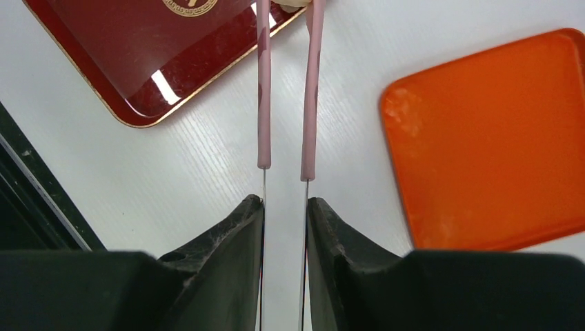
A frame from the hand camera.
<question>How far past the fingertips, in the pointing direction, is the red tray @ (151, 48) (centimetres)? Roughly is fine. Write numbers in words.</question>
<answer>seventeen centimetres</answer>
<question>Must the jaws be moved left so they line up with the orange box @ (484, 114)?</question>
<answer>no</answer>
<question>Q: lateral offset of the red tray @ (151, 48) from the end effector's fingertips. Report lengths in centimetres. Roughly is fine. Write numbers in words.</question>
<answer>left by twelve centimetres</answer>
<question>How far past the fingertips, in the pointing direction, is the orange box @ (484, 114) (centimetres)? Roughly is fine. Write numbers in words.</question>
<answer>twelve centimetres</answer>
